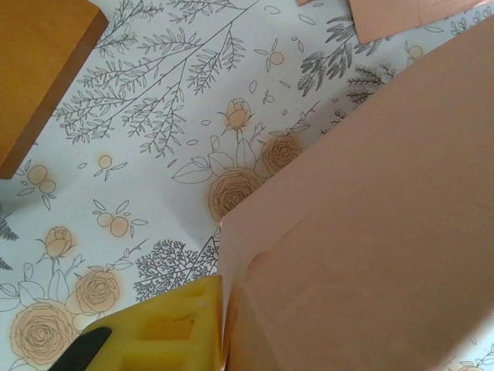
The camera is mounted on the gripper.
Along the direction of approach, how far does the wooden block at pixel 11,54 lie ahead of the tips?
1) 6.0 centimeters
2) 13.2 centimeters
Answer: 2)
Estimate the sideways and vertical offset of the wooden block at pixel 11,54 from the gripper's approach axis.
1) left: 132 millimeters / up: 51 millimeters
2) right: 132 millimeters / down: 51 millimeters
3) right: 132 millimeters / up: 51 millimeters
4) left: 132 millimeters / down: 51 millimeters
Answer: 1)
